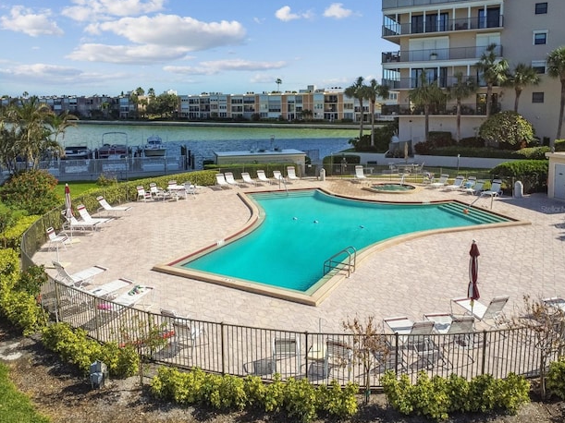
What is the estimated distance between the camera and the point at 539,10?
39.9 metres

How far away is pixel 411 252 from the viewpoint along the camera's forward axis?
1723 centimetres

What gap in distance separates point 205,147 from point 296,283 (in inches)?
2633

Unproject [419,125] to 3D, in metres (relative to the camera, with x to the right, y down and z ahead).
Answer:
(11.32, -7.15, 44.92)

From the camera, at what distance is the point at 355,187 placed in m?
30.1

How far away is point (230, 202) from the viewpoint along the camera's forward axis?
25753mm

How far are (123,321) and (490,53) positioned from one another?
126ft

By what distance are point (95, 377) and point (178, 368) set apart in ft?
4.50

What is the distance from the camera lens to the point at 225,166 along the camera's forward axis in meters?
32.3

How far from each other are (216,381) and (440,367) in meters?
3.93

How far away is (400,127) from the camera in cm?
4576

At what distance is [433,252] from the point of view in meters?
17.2

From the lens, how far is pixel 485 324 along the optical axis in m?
11.4

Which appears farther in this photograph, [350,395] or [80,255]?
[80,255]

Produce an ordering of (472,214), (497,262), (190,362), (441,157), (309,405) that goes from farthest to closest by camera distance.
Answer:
(441,157)
(472,214)
(497,262)
(190,362)
(309,405)

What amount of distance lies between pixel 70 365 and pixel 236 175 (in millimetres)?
22515

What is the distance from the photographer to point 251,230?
20.7m

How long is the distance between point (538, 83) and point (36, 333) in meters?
38.9

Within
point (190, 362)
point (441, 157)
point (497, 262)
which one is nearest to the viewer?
point (190, 362)

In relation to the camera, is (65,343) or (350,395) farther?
(65,343)

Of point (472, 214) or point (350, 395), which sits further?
point (472, 214)

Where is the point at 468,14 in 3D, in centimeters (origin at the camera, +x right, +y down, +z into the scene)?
(1461, -1552, 4267)

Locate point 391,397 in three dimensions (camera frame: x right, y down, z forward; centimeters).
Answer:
(168, 287, 838)
